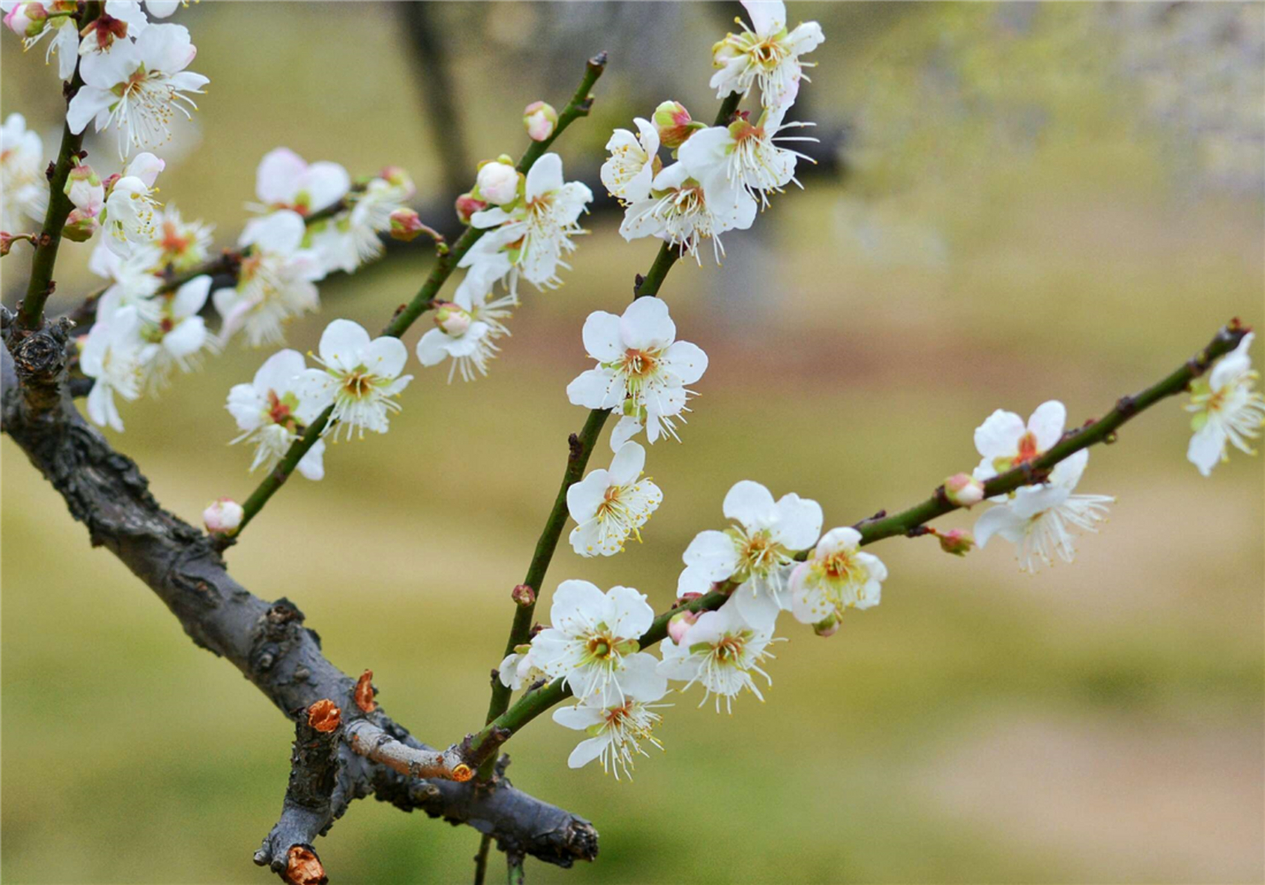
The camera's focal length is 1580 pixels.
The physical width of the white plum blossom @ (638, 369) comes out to 2.4 centimetres.
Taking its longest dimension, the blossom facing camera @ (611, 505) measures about 2.2 centimetres.
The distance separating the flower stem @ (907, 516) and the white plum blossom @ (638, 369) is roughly 5.4 centimetres.
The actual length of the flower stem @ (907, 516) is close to 14.0 centimetres.
